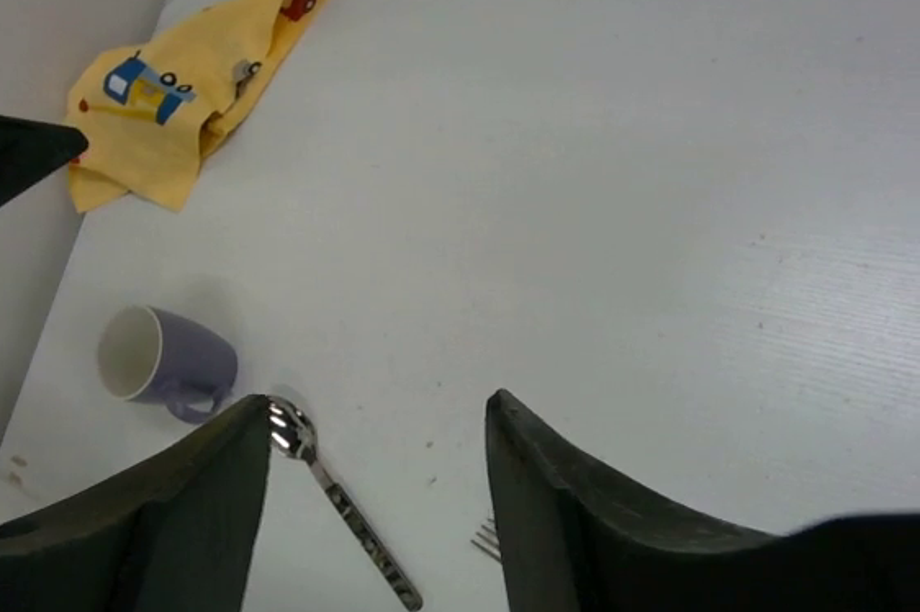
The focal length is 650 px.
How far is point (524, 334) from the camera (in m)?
0.477
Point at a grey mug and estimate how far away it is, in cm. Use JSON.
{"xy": [157, 357], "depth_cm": 51.1}
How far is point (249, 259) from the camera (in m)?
0.628
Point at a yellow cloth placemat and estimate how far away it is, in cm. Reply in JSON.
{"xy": [157, 103], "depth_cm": 68.3}
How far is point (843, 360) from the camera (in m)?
0.378
